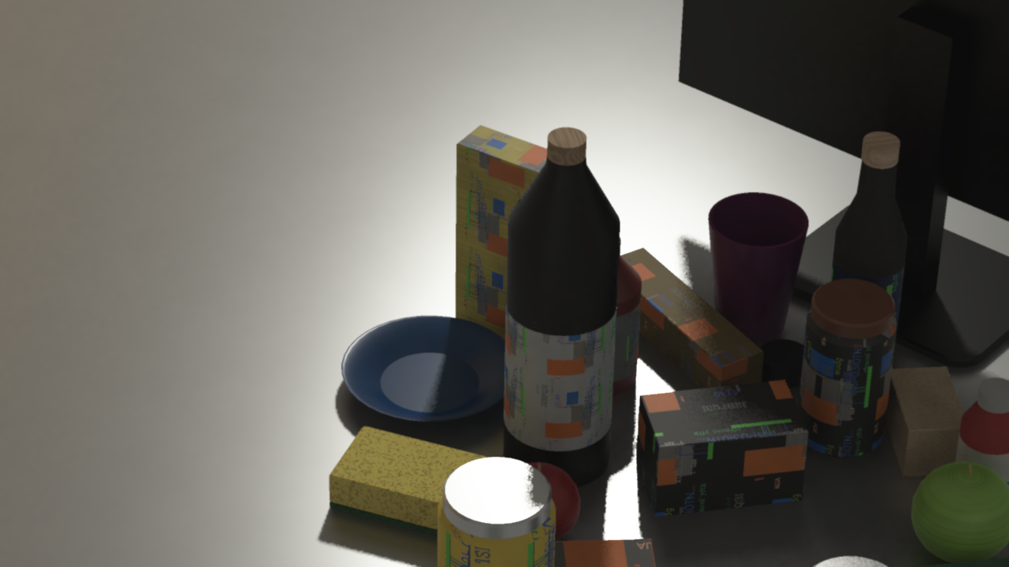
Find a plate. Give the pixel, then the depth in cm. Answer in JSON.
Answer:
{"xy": [426, 368], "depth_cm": 250.5}

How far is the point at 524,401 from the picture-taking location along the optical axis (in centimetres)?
234.0

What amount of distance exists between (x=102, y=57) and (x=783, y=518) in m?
0.94

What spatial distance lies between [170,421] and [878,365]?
23.17 inches

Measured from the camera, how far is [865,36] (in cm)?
252.6

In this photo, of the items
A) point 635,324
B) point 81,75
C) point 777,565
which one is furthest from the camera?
point 81,75

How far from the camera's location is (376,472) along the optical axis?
2339 mm

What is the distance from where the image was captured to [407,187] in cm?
274.1

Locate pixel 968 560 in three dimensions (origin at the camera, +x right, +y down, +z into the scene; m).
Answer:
(0.362, 0.216, 2.284)

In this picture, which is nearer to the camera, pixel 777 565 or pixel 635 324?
pixel 777 565

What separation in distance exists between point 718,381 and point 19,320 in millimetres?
614

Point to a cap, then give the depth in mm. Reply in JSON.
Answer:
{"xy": [783, 361], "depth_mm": 2493}

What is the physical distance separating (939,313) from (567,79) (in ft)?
1.69

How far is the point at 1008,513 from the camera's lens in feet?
7.47

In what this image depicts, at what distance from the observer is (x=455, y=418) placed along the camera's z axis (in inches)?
95.36

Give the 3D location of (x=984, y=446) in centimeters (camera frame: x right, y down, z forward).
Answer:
(37.9, 12.9, 231.4)

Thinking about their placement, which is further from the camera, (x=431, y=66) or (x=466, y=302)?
(x=431, y=66)

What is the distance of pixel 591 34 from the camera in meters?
2.98

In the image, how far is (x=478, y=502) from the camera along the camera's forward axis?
83.90 inches
